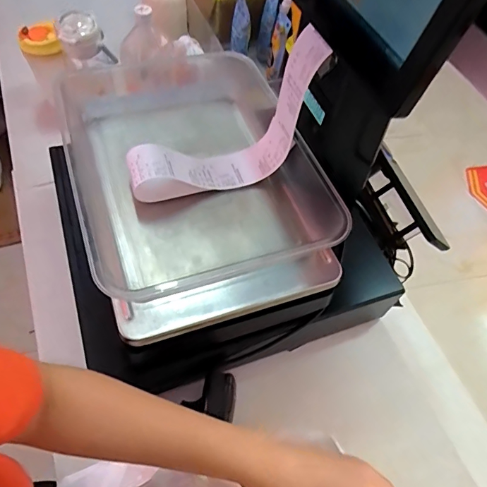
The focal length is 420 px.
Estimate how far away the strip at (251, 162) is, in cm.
48.1
